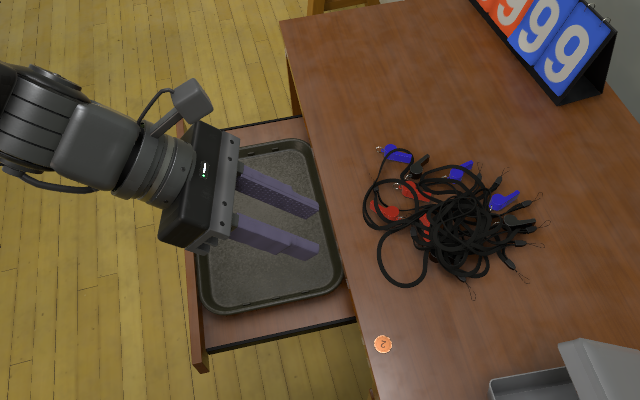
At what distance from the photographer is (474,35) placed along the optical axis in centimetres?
103.5

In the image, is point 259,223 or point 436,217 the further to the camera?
point 436,217

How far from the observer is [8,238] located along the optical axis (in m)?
1.698

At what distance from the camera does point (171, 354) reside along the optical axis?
1454mm

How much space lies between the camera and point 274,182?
510 mm

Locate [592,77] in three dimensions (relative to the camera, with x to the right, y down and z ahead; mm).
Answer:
(505, -227, 931)

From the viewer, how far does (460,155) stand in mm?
860

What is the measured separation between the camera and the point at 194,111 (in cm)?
39.1

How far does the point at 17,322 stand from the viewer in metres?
1.527

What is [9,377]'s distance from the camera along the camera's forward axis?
1435 mm

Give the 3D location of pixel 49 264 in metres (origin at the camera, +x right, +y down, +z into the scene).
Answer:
(-0.881, 0.210, 1.636)

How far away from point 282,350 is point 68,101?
1196 mm

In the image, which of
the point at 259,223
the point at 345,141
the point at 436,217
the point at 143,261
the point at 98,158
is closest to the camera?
the point at 98,158

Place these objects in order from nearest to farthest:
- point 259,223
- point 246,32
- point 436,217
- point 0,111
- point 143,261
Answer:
point 0,111 → point 259,223 → point 436,217 → point 143,261 → point 246,32

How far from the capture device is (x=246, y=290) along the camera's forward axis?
859 mm

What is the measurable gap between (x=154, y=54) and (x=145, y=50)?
0.054 meters

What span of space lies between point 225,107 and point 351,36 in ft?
3.463

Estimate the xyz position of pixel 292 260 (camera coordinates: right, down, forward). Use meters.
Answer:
(-0.049, 0.107, 0.888)

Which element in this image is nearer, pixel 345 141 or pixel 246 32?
pixel 345 141

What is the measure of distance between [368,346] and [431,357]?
85 millimetres

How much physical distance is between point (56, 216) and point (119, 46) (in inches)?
35.32

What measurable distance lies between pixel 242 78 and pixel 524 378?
1748 mm

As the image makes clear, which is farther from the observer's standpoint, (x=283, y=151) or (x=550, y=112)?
(x=283, y=151)
